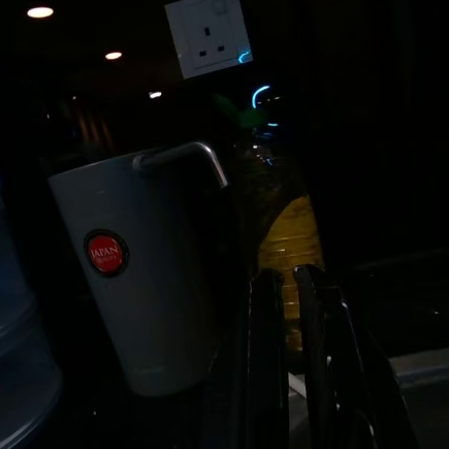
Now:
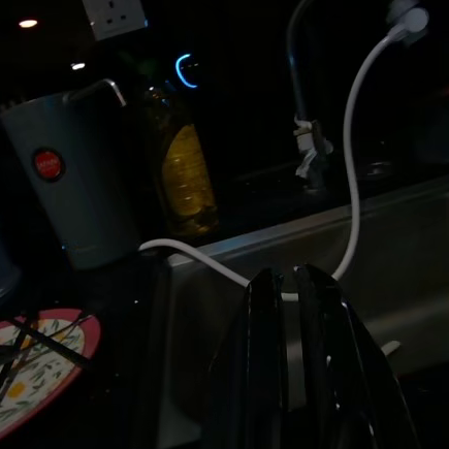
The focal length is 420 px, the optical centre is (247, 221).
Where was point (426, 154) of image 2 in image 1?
out of view
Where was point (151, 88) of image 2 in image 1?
[255, 146]
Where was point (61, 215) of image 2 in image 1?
[119, 321]
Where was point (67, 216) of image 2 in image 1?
[127, 323]
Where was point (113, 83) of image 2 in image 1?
[208, 148]
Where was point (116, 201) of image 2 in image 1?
[195, 304]
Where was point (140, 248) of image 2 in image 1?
hidden
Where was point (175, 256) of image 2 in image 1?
hidden
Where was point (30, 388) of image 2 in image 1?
out of view
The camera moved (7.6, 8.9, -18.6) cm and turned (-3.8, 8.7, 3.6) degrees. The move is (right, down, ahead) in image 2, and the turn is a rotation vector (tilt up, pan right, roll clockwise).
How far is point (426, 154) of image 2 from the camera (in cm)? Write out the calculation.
Same point in image 1: out of view, so can't triangulate
Depth ≈ 69.7 cm
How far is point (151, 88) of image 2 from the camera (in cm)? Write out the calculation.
Same point in image 1: (255, 146)
Lens distortion: small
Corrected for the turn = (255, 146) rotated by (3.8, -8.7, -3.6) degrees = (185, 118)
Parallax in x = 185 - 151 = 34 px
Pixels from centre = 185 - 247 = -62 px
Depth = (focal length * move right - pixels from centre * move ahead) / parallax = (420 * 7.6 - (-62) * (-18.6)) / 34 = (3192 - 1153.2) / 34 = 2038.8 / 34 = 60.0 cm
